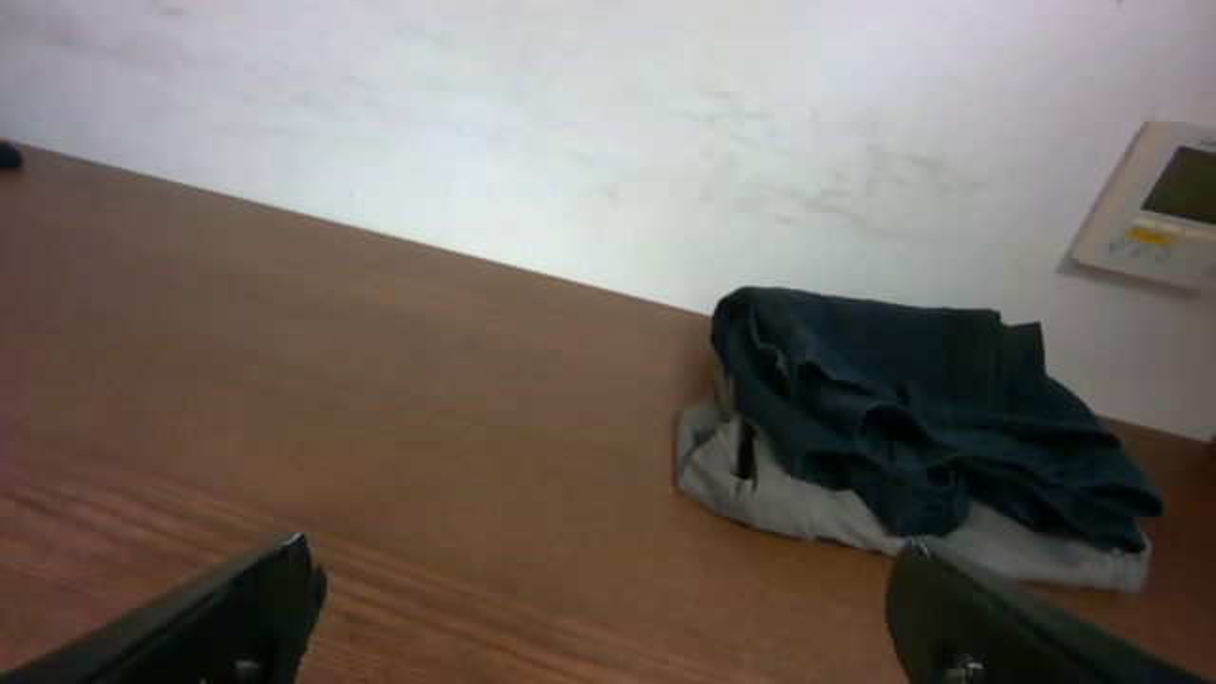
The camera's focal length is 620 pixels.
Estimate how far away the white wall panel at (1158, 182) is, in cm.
50.6
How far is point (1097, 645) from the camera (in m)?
0.061
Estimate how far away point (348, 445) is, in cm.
36.3
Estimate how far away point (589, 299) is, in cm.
60.9
